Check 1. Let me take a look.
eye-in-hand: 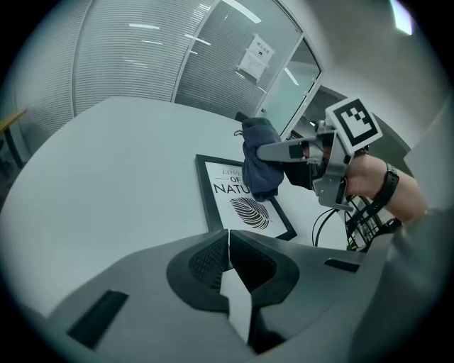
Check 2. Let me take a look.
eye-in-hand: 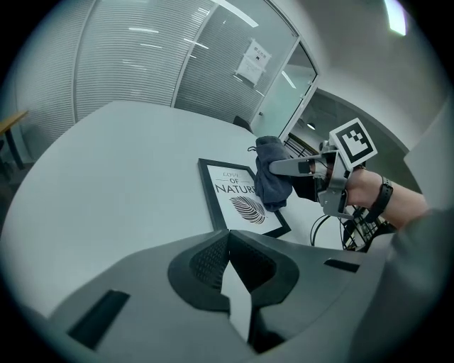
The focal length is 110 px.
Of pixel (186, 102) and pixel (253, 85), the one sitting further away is pixel (253, 85).
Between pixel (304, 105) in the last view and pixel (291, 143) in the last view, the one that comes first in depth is pixel (304, 105) in the last view.
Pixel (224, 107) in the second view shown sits 1199mm from the camera.
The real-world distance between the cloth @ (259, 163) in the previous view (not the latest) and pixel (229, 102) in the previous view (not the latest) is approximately 1343mm.
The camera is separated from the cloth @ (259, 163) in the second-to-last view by 188mm.
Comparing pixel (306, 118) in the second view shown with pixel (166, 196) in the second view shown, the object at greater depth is pixel (306, 118) in the second view shown.
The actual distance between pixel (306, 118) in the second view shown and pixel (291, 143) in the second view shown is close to 3090mm.
